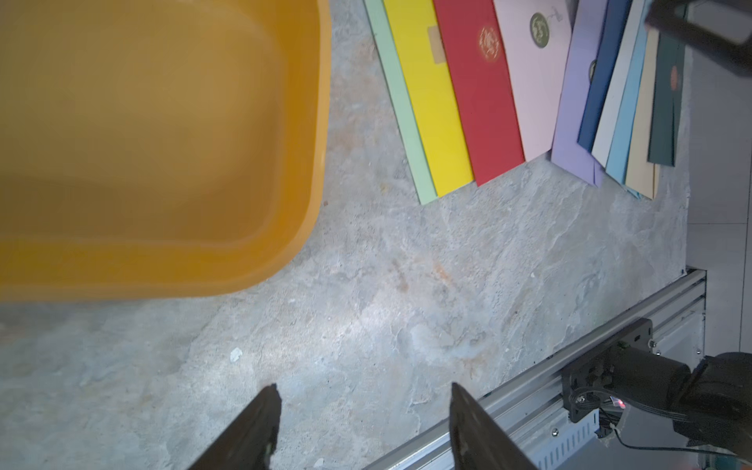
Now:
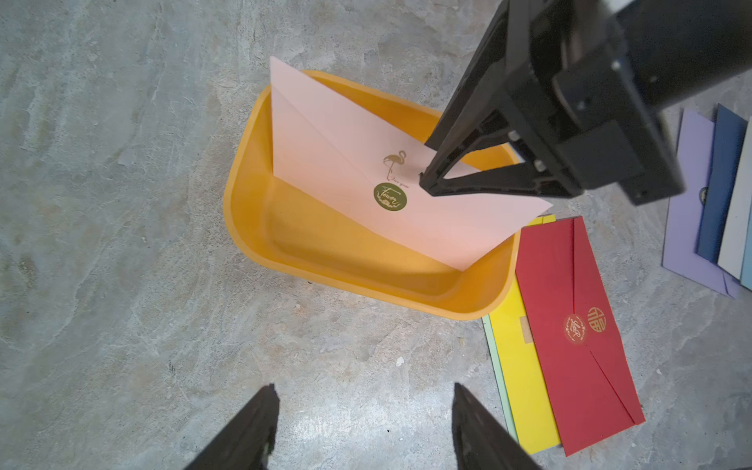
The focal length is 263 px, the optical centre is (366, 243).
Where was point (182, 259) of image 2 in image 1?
out of view
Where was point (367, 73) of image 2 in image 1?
out of view
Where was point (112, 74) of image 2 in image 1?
out of view
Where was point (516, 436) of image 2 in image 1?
[399, 384]
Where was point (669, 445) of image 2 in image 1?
[535, 337]
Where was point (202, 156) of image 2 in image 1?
out of view
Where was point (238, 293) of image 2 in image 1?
out of view
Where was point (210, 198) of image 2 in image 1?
out of view
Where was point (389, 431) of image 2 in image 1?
hidden
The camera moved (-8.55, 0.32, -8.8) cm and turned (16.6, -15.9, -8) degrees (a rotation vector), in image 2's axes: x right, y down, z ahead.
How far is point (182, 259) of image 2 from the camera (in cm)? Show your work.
In image 1: out of view, so can't triangulate
Estimated depth ≈ 24.6 cm
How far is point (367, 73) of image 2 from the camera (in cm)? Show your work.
In image 1: out of view, so can't triangulate
Estimated depth ≈ 29.9 cm
